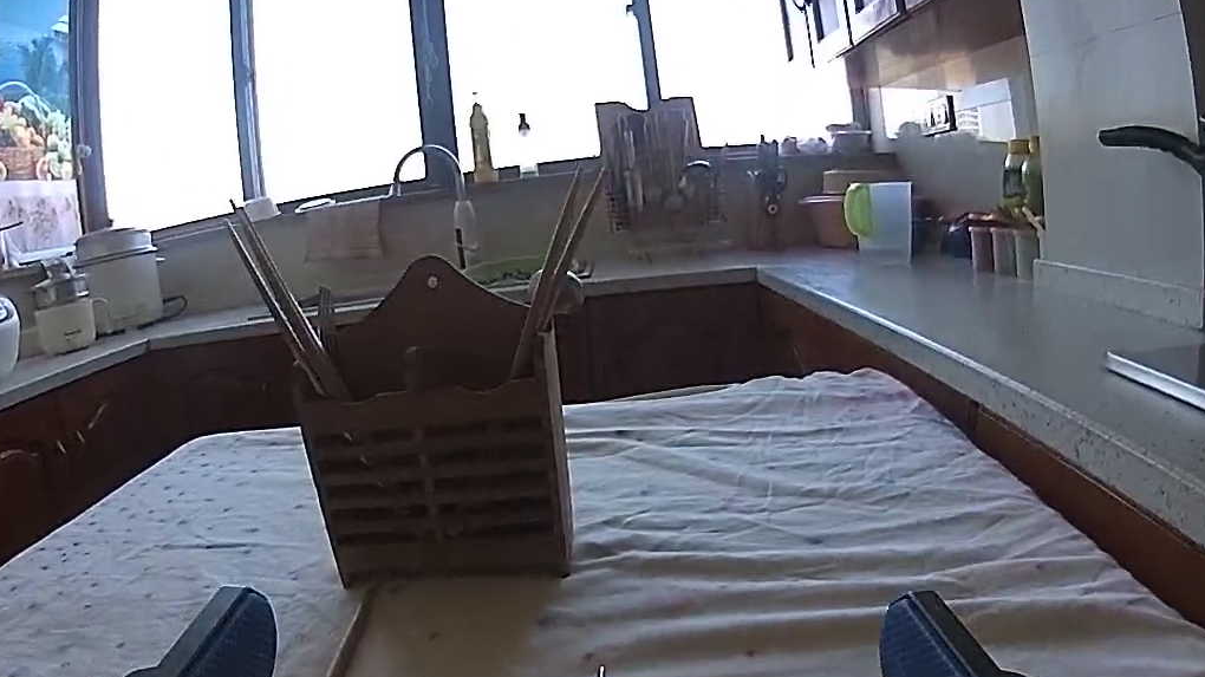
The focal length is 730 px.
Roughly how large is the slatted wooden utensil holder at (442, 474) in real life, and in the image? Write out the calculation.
Actual size ≈ 18.9 cm
Edges: (416, 261), (444, 574)
Apparent size = √((444 − 416)² + (574 − 261)²) = 314 px
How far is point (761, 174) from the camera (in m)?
1.76
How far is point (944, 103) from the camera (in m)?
1.51
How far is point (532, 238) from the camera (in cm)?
195.7
